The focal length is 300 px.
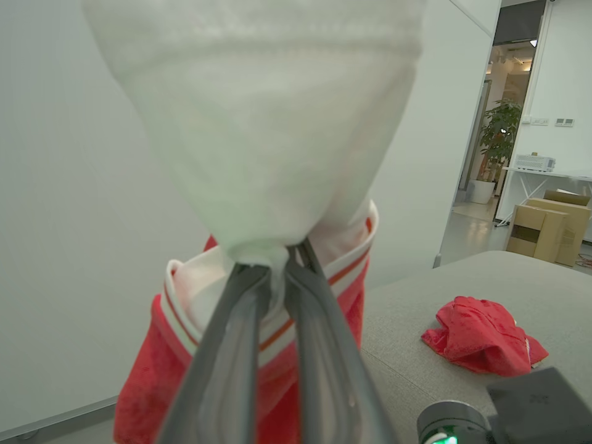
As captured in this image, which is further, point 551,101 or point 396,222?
point 551,101

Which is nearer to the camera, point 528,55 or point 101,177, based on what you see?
point 101,177

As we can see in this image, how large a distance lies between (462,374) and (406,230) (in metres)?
0.844

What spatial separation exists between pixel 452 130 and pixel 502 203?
3.257m

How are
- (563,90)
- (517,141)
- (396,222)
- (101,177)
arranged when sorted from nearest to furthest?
(101,177) < (396,222) < (563,90) < (517,141)

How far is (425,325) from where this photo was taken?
59.5 centimetres

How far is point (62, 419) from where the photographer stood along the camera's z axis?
0.621 m

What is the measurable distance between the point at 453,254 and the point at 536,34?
319.5 cm

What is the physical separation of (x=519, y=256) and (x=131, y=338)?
1.344 metres

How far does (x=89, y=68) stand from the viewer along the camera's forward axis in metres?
0.440

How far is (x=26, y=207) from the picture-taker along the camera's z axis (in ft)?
1.441

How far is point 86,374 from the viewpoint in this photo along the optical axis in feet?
1.902

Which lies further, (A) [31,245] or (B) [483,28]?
(B) [483,28]

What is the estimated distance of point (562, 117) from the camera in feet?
11.113

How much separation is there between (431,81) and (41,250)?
124.5 cm

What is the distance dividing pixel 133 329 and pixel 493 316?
0.688 meters

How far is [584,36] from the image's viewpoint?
3.156 meters

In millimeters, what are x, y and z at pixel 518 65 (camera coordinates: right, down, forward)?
(3014, -2123, 4146)

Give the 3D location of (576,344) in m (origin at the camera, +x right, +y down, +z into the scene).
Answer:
(0.534, 0.233, 0.598)

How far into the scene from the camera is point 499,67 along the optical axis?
430.0 centimetres

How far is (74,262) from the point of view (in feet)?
1.676

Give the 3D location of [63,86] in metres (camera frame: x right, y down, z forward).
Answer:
(-0.364, -0.214, 0.425)

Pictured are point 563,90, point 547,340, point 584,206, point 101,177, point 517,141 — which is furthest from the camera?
point 517,141
